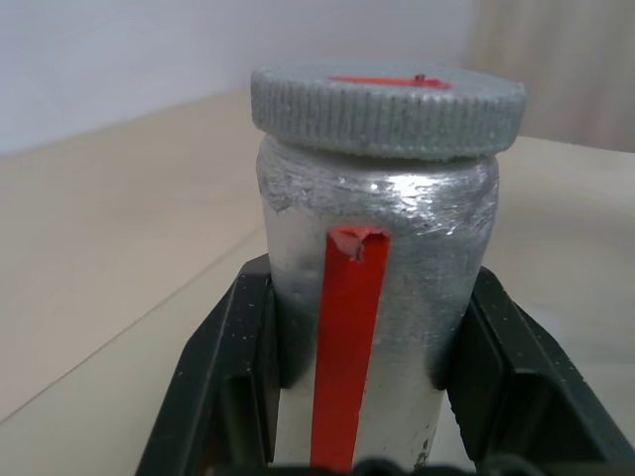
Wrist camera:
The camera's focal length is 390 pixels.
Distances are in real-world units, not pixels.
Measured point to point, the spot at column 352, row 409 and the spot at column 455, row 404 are 0.020 m apart.
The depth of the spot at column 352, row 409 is 0.072 m.
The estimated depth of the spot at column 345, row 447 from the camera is 0.076 m.
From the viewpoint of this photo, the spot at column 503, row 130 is 0.058 m away.
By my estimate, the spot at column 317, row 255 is 0.063 m from the camera.
